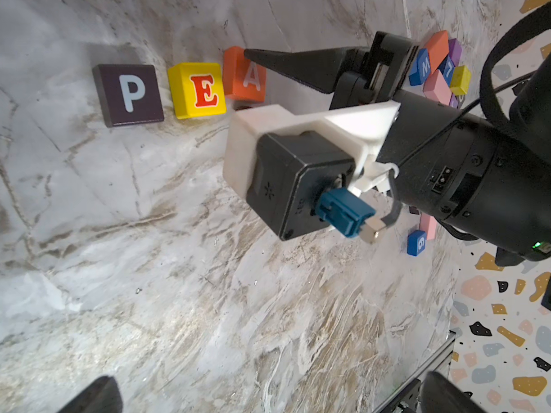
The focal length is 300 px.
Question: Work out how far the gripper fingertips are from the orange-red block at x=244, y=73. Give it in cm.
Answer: 18.3 centimeters

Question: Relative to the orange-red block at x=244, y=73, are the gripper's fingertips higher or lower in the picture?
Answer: lower

